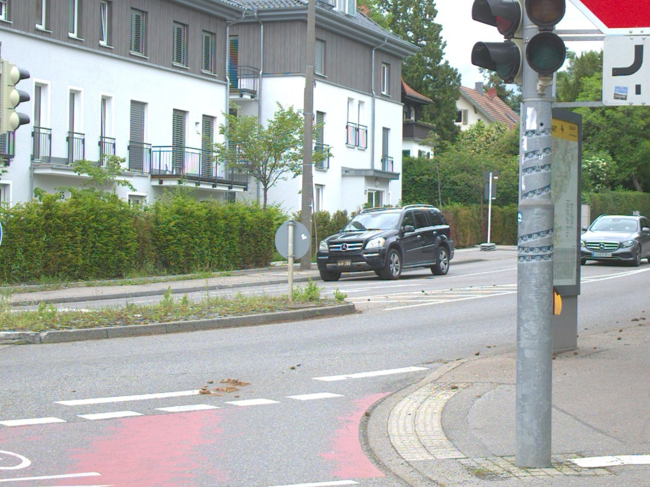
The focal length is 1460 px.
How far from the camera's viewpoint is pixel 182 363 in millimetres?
14961

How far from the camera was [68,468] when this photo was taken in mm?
8914

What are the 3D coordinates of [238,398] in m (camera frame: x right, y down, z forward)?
(-0.74, 1.31, 12.44)

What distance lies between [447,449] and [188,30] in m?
42.3

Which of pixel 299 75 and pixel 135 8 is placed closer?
pixel 135 8

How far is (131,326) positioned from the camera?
17.9m

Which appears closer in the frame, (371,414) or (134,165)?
(371,414)

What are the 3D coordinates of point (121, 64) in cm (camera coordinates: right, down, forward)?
(-645, -564, 4634)

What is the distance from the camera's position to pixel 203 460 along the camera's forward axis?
9.35 metres

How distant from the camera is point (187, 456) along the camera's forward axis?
372 inches

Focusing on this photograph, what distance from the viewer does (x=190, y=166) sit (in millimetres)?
50919

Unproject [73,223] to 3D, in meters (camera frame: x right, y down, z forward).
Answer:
(-5.68, -0.44, 33.01)

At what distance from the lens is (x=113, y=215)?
34095mm

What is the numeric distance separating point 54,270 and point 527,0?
24540 millimetres

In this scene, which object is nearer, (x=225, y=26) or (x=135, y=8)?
(x=135, y=8)

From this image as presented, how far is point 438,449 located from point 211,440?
159cm

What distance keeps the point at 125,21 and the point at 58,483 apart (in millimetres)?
39458

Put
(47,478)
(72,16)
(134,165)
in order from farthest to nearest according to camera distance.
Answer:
(134,165), (72,16), (47,478)

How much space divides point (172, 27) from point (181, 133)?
3.57 meters

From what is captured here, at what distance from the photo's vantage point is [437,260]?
3740 centimetres

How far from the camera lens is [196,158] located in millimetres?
51388

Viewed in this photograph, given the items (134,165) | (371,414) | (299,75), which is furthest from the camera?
(299,75)

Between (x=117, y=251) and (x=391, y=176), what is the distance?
31.0 meters
